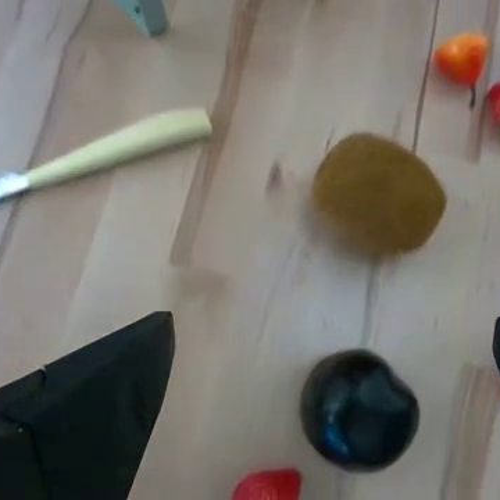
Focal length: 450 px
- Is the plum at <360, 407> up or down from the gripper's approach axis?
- It's down.
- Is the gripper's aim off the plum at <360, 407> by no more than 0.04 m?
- No.
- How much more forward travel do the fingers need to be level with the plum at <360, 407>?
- The plum at <360, 407> is 2.7 in ahead.
